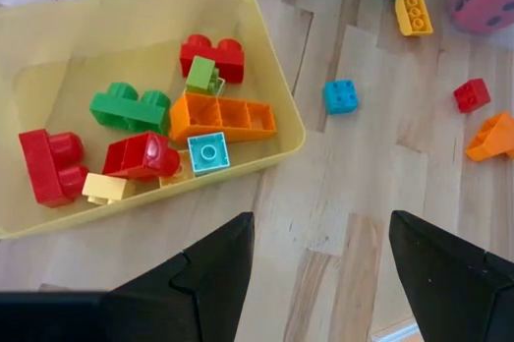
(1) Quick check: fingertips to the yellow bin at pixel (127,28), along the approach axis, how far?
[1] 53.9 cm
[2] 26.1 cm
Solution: [2]
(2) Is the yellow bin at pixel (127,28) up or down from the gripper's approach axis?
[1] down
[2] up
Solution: [2]
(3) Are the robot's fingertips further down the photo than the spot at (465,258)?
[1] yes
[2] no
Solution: [2]
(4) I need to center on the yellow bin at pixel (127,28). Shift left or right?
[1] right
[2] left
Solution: [2]
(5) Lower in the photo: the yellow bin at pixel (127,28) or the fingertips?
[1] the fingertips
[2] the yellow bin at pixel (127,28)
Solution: [1]
